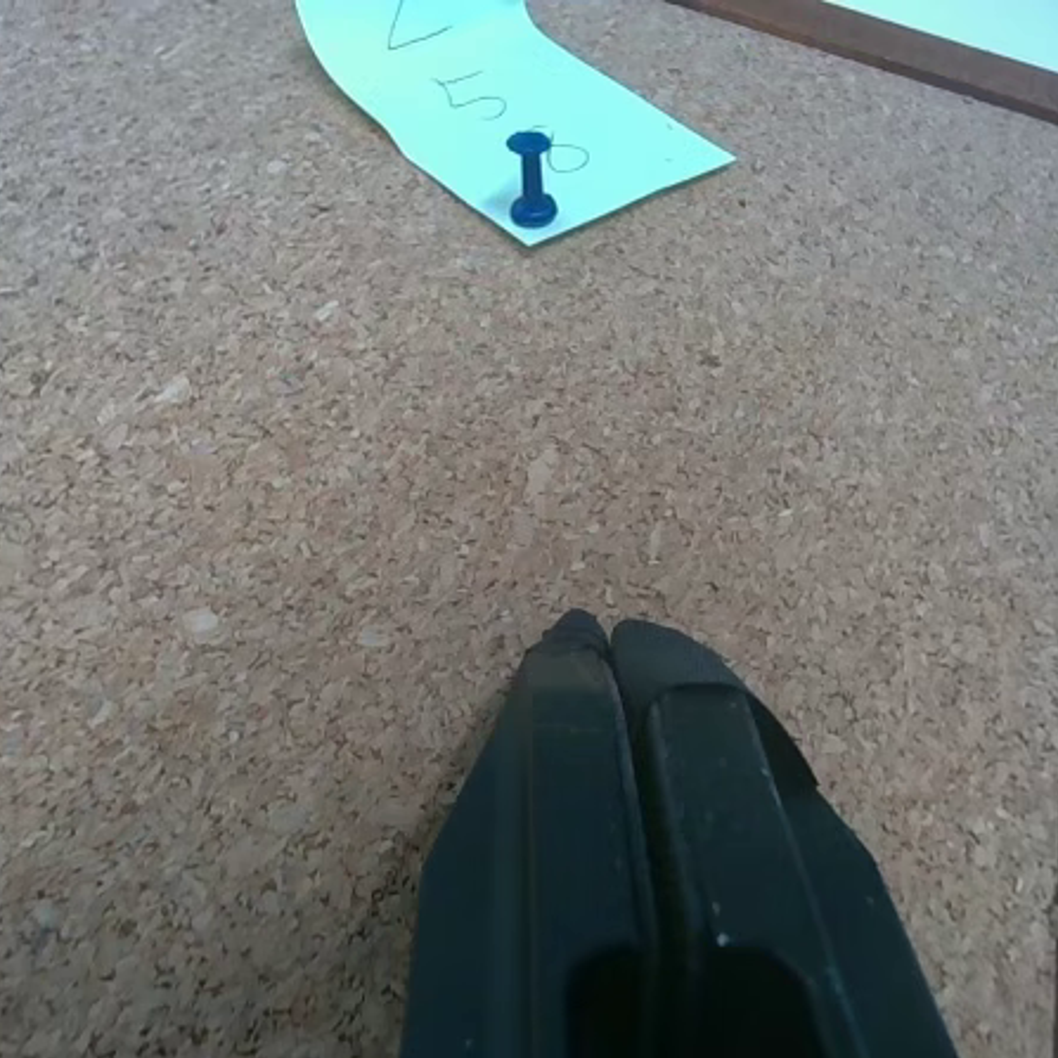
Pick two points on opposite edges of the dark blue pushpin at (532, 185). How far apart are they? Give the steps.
Actual size ≈ 1.4 cm
Endpoints: (531, 131), (534, 228)
Apparent size = √((534 - 531)² + (228 - 131)²) = 97 px
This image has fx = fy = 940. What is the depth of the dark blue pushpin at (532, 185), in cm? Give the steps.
Distance from the camera = focal length × actual size / apparent size = 940 × 1.4 / 97 = 13.6 cm
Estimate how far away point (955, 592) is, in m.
0.120
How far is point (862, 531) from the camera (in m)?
0.123
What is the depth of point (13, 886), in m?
0.085
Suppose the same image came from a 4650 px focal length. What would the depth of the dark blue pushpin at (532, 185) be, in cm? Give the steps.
Distance from the camera = focal length × actual size / apparent size = 4650 × 1.4 / 97 = 67.1 cm
